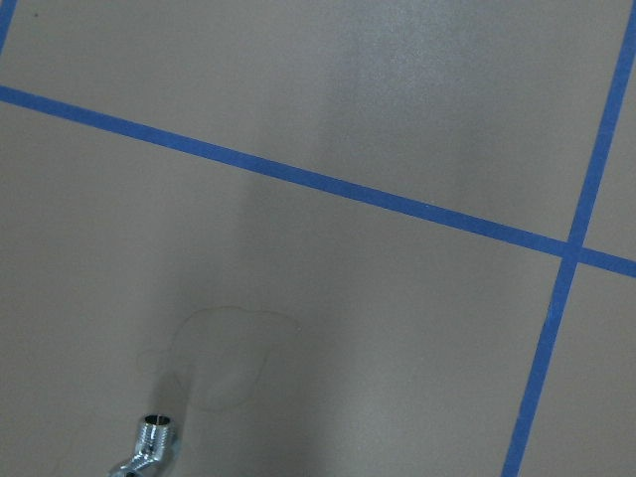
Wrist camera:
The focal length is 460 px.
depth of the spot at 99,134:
30.1 cm
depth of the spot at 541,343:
29.5 cm
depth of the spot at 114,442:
30.0 cm
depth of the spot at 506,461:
29.4 cm
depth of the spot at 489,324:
29.6 cm
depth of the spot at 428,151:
29.7 cm
